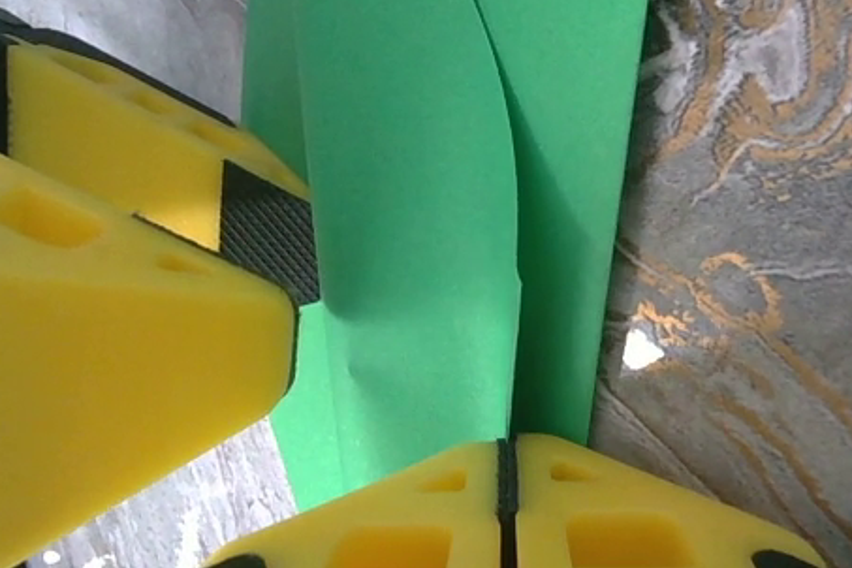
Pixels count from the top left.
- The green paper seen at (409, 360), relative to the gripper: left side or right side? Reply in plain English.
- Left, judging by the image.
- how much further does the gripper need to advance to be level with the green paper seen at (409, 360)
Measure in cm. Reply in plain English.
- 1.4 cm from the fingertips.
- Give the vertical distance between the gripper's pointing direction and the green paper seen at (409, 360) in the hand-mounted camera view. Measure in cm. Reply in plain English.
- Around 0.7 cm up, I think.
